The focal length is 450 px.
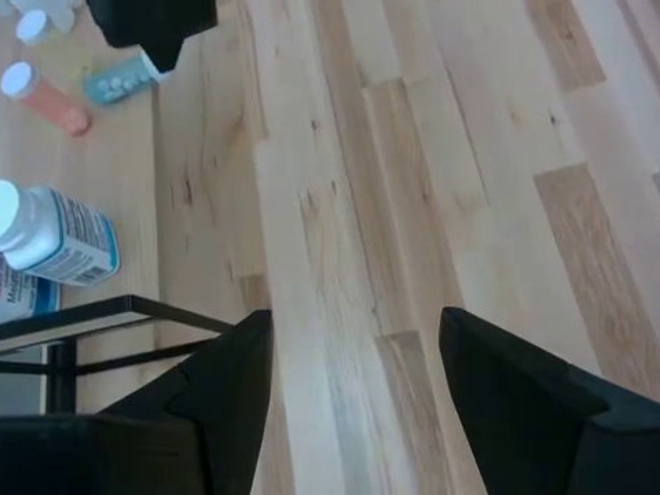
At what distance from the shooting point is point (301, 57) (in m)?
0.514

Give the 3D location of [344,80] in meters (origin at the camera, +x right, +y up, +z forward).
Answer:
(0.015, 0.183, 0.491)

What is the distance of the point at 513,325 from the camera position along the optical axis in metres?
0.378

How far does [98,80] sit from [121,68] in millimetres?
23

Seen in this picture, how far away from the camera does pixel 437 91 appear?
460mm

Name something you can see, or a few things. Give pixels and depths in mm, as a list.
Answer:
- orange bottle (48, 102): 325 mm

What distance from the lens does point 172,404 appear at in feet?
0.197

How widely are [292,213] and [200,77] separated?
22.8 centimetres

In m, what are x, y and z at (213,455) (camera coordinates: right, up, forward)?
(-0.017, -0.030, 0.064)

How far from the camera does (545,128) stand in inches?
16.62

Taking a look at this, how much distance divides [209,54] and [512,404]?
575 millimetres

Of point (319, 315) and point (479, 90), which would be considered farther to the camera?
point (479, 90)

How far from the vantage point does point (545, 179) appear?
0.408 m

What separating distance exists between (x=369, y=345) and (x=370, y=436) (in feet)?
0.250

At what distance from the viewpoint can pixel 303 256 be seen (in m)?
0.441

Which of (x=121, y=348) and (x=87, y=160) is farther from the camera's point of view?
(x=121, y=348)

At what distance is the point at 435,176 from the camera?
1.421ft

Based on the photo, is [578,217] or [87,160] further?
[578,217]
